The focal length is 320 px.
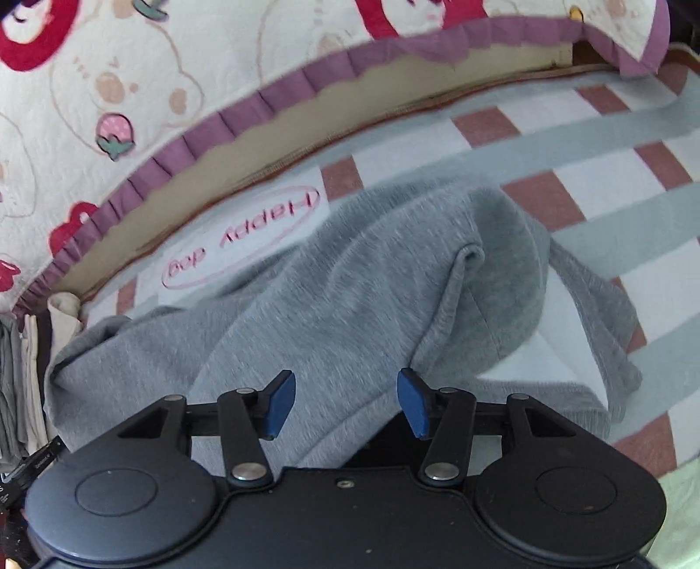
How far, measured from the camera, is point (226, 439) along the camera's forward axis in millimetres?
67

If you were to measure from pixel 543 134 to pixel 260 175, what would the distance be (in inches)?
14.27

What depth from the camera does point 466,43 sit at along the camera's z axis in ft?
0.883

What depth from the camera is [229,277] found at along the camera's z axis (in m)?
0.362

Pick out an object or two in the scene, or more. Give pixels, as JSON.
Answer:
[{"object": "heathered grey sweatshirt fabric", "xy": [350, 280]}]

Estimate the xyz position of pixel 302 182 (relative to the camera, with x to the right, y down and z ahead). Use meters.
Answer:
(-0.053, -0.147, 0.379)

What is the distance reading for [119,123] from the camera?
0.283m

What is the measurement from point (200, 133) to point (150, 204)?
146mm

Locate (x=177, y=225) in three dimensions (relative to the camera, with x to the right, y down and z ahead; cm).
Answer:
(-26.1, -12.1, 45.3)

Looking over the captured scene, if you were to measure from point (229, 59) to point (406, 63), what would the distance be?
0.201 m

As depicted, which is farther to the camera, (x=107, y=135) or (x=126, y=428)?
(x=107, y=135)

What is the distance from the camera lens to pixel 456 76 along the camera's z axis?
326mm

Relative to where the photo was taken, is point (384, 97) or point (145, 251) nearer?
point (384, 97)

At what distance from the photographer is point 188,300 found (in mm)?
378

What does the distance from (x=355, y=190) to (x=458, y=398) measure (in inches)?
11.52

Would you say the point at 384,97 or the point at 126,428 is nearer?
the point at 126,428

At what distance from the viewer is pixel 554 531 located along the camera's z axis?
3.6cm

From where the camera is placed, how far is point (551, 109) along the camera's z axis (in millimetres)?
289
